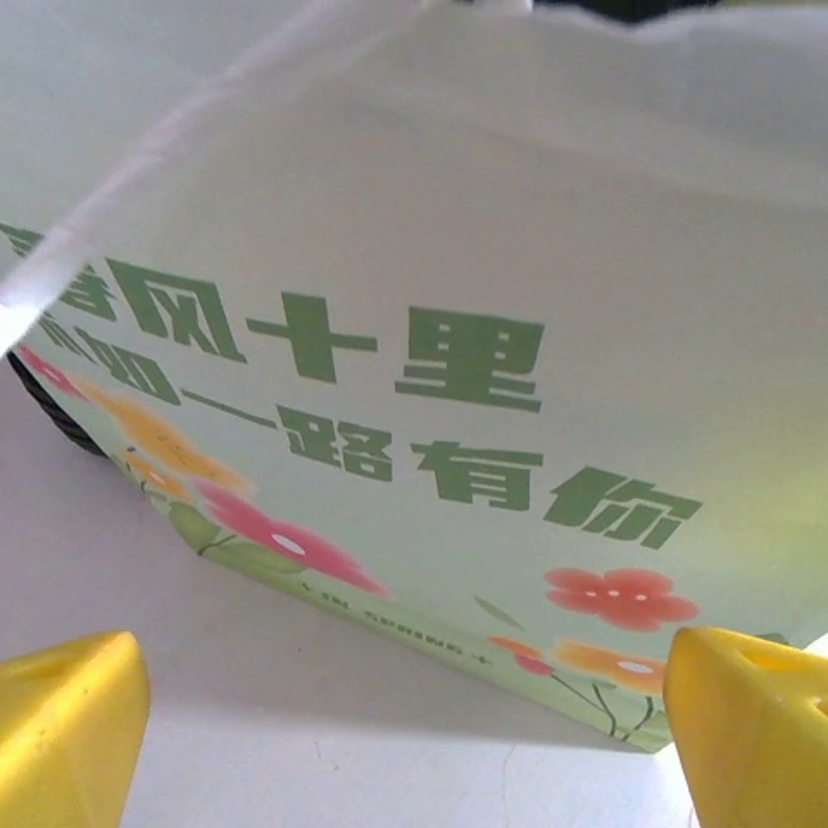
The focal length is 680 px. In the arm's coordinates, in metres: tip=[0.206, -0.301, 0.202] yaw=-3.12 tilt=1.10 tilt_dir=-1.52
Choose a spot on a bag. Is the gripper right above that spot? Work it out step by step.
Bag: pixel (513, 335)
Where the gripper would land: (442, 824)
Gap right in the picture ≈ 0.016 m
Gap up in the picture ≈ 0.027 m
Picture right, in the arm's axes = (cos(yaw), sin(yaw)) = (cos(-3.12), sin(-3.12)) = (-1.000, -0.022)
Picture up, in the arm's axes = (-sin(yaw), cos(yaw)) = (0.022, -1.000)
Move = gap right * picture right + gap up * picture up = 0.016 * (-1.000, -0.022) + 0.027 * (0.022, -1.000) = (-0.015, -0.027) m
Goal = tip + move = (0.206, -0.301) + (-0.015, -0.027) = (0.191, -0.328) m
Length of the move = sqrt((-0.015)^2 + (-0.027)^2) = 0.031 m
Lined up (within 0.02 m)? 0.031 >= 0.02, so no
